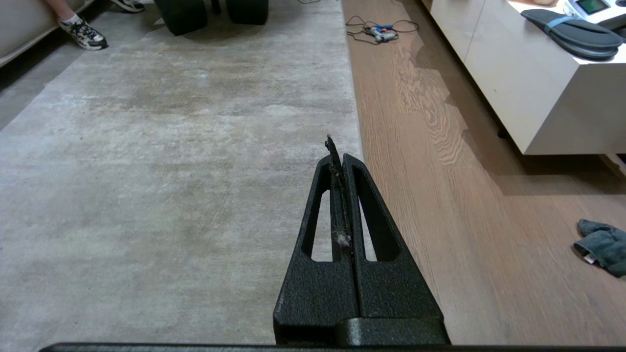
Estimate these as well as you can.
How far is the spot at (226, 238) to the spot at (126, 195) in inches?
approx 15 in
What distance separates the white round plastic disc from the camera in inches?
I don't see the white round plastic disc anywhere in the frame.
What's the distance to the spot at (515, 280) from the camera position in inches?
That's 32 in.
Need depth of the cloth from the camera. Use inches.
I'd estimate 32 in.
